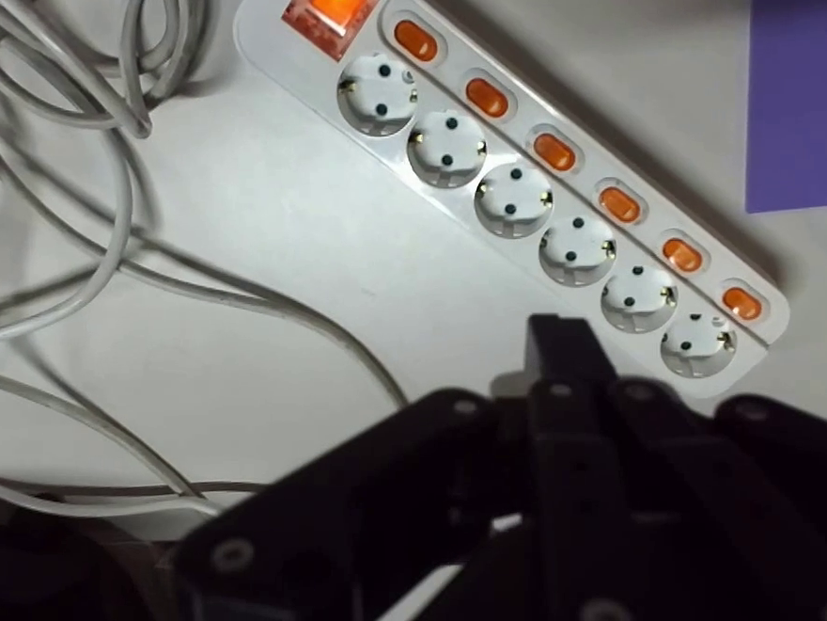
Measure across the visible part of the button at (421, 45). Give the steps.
Real size: about 2.3 cm
Edges: (396, 25), (435, 56)
Apparent size = sqrt((435 - 396)^2 + (56 - 25)^2) = 50 px
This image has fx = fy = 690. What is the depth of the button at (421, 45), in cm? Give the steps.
Distance from the camera = focal length * real size / apparent size = 690 * 2.3 / 50 = 31.7 cm
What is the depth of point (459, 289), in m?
0.412
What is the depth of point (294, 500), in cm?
9.5
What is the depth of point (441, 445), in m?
0.110
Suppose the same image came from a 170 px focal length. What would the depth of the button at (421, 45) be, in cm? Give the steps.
Distance from the camera = focal length * real size / apparent size = 170 * 2.3 / 50 = 7.8 cm
